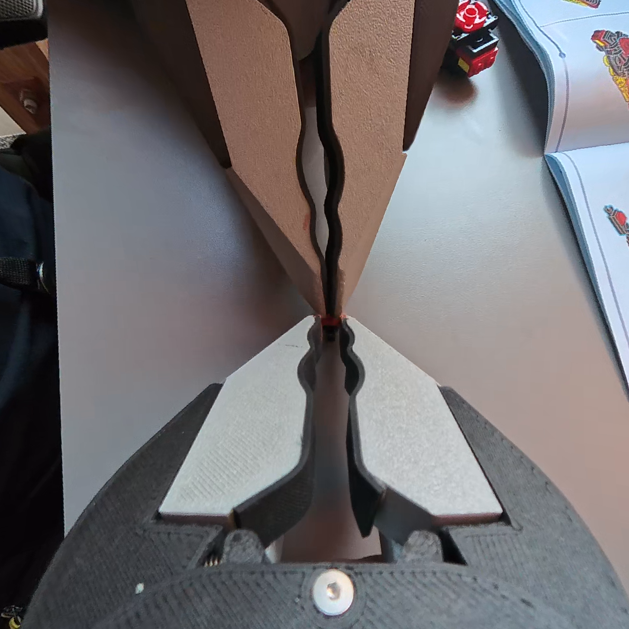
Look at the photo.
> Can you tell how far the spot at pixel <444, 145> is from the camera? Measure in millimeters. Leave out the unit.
190
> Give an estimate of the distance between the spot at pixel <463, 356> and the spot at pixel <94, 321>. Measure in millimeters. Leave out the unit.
166
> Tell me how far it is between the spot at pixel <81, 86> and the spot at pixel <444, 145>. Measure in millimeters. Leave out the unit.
195
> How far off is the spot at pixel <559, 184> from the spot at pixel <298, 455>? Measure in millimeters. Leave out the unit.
191
